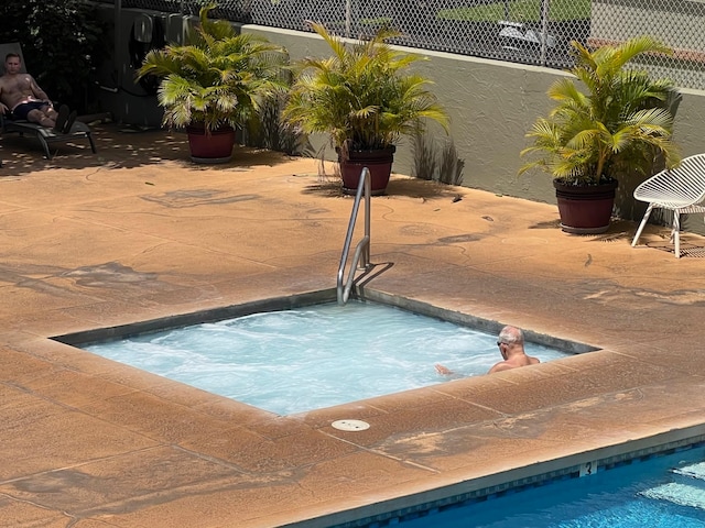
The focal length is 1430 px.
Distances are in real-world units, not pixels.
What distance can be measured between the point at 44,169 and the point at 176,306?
20.5ft

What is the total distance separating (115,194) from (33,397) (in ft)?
21.8

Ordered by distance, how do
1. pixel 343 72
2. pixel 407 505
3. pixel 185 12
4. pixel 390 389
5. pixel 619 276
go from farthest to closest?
pixel 185 12, pixel 343 72, pixel 619 276, pixel 390 389, pixel 407 505

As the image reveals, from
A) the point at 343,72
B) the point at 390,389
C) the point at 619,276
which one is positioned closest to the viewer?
the point at 390,389

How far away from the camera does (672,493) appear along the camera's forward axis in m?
7.83

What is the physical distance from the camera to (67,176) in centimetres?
1605

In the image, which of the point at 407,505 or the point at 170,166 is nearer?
the point at 407,505

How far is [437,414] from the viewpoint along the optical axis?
329 inches

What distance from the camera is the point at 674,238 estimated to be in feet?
40.9

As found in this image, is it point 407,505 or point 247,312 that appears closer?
point 407,505

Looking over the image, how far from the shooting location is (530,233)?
13.3 meters

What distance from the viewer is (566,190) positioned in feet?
42.8

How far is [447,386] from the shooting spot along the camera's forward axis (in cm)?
894

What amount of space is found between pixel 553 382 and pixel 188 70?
8.73m

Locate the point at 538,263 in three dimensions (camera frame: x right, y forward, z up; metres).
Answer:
(1.57, 12.15, 0.00)

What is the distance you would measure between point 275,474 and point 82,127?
34.9 ft

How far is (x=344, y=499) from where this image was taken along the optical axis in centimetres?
696

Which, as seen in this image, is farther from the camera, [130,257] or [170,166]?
[170,166]

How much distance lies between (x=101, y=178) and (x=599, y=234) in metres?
5.78

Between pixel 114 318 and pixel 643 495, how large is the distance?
428 cm

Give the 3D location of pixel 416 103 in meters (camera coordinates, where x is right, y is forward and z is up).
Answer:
(0.68, 15.18, 1.70)

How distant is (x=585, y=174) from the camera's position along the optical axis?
13078mm

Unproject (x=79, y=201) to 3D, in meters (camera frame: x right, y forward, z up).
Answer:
(-2.78, 14.65, 0.64)
